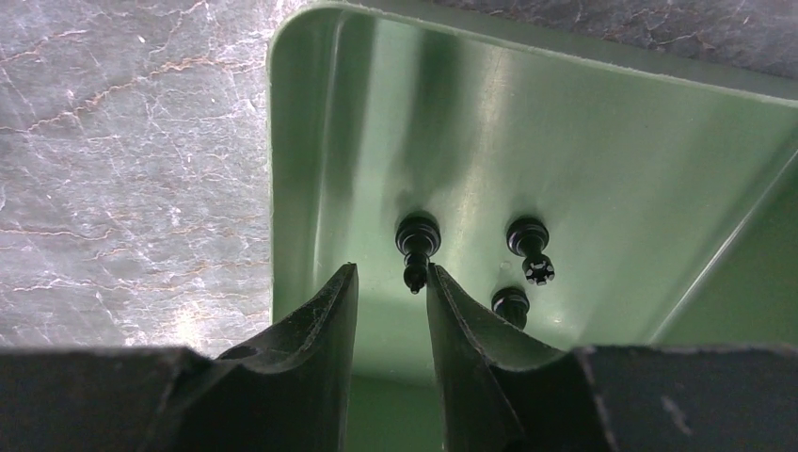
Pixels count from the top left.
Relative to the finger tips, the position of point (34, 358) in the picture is lower.
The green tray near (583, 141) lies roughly 88 millimeters from the fingertips.
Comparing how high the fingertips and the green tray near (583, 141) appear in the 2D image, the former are lower.
